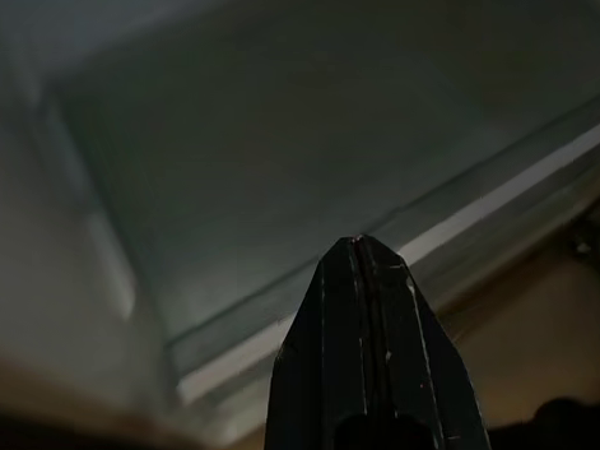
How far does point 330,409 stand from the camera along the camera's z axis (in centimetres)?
6.9

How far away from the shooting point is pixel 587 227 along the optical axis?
565mm

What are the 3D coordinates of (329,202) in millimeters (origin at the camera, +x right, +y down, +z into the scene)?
(17, -14, 304)

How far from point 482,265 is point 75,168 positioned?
0.386m

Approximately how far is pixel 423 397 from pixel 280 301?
0.208 m

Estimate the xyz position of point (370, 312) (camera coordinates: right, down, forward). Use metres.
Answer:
(0.011, 0.014, 0.082)

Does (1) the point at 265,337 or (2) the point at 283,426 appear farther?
(1) the point at 265,337

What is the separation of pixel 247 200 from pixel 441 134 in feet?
0.431

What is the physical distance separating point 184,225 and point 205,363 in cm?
8.1

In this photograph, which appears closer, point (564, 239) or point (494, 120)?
point (494, 120)

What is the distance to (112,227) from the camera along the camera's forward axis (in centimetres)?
29.0

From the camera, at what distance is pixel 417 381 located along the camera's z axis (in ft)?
0.232

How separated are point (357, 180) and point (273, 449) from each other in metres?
0.250

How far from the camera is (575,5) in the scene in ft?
1.249

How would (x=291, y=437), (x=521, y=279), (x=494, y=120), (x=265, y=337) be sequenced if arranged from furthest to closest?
(x=521, y=279), (x=494, y=120), (x=265, y=337), (x=291, y=437)

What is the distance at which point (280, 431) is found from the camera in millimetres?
71

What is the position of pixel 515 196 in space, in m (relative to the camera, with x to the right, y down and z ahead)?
(0.125, -0.016, 0.292)

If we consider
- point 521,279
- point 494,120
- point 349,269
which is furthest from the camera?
point 521,279

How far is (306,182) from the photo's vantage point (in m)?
0.310

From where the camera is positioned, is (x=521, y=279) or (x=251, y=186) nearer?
(x=251, y=186)

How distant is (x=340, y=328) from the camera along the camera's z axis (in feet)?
0.264

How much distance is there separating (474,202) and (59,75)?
0.902ft

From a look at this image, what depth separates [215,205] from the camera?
30.2 centimetres
